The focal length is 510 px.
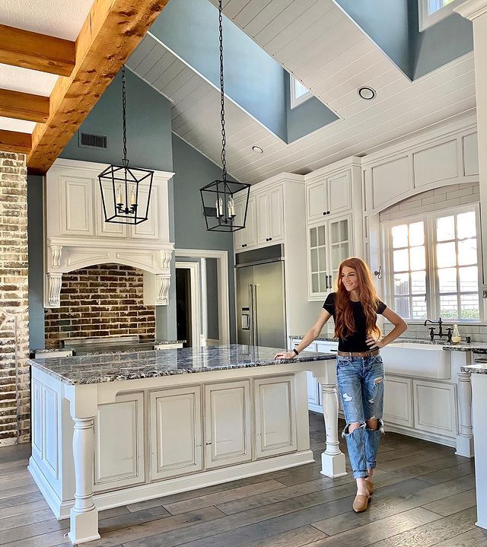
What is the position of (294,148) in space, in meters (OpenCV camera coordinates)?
(0.59, -1.45, 5.89)

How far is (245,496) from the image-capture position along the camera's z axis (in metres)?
3.16

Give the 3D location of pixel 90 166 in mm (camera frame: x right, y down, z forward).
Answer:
(-1650, -1155, 5457)

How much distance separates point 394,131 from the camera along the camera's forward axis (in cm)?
499

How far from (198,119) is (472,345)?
416 centimetres

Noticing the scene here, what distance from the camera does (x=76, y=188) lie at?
5.37 meters

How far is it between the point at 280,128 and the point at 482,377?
159 inches

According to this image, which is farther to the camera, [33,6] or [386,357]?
[386,357]

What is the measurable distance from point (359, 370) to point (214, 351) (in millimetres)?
1322

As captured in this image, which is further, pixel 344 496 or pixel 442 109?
pixel 442 109

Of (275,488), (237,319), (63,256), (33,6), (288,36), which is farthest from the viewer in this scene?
(237,319)

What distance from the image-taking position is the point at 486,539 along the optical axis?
249 centimetres

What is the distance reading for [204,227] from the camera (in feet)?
22.7

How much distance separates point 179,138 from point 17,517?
5083 mm

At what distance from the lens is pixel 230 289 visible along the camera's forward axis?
7.04 m

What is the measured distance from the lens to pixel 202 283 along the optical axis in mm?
7090

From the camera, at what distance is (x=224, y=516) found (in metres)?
2.86

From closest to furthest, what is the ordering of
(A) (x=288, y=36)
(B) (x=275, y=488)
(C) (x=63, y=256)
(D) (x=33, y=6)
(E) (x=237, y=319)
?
(D) (x=33, y=6) → (B) (x=275, y=488) → (A) (x=288, y=36) → (C) (x=63, y=256) → (E) (x=237, y=319)

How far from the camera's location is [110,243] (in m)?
5.48

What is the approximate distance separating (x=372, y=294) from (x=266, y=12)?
2.74m

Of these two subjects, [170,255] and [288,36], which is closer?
[288,36]

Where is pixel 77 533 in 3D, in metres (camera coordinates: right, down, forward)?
(-0.86, 1.35, 2.63)

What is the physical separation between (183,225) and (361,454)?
14.5 ft
